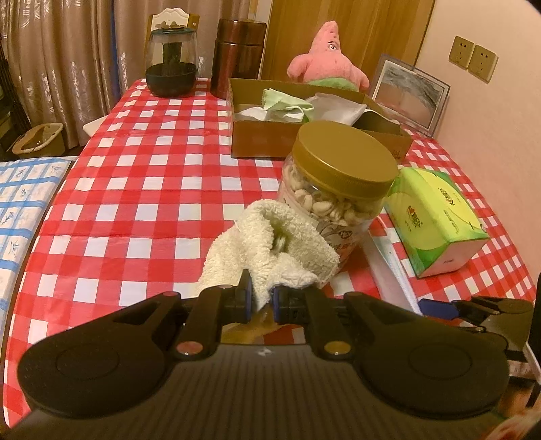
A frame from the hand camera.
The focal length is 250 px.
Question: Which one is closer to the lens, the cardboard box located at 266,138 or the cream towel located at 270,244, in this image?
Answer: the cream towel

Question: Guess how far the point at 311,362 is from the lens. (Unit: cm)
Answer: approximately 5.4 cm

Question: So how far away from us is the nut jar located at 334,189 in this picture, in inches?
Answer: approximately 7.0 in

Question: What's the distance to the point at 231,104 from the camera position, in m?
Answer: approximately 0.372 m

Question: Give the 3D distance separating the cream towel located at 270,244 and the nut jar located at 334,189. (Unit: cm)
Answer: approximately 6.6 cm

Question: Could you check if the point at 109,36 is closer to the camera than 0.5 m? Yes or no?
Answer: no

